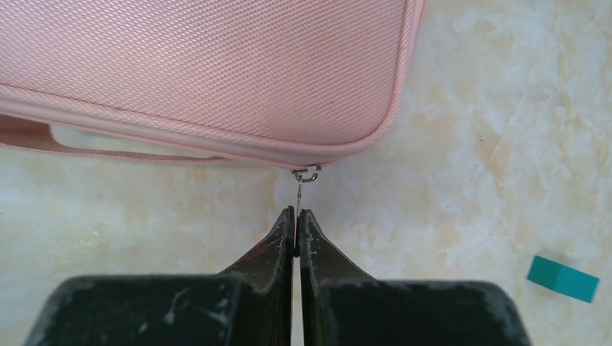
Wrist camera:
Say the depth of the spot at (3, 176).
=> 188 millimetres
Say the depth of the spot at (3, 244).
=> 191 millimetres
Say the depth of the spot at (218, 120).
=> 113 millimetres
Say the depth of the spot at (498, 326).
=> 31 millimetres
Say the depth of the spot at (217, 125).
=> 113 millimetres
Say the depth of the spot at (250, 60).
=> 112 millimetres
